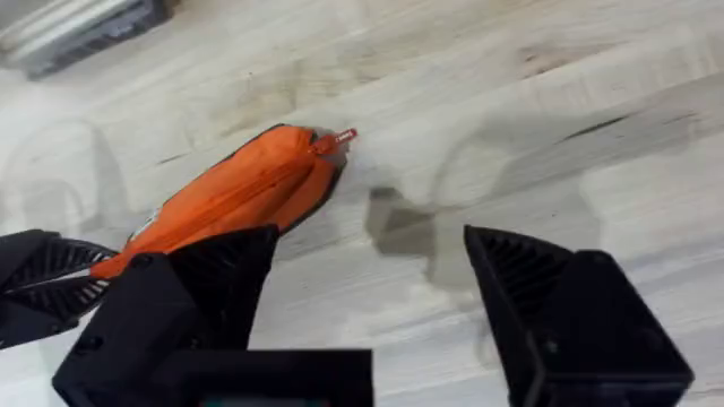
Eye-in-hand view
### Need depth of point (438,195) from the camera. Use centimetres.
37.3 centimetres

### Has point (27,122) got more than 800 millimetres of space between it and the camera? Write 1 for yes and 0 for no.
0

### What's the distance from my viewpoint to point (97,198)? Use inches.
17.9 inches

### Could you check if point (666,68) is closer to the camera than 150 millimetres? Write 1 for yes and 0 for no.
0

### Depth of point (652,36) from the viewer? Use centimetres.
33.3 centimetres

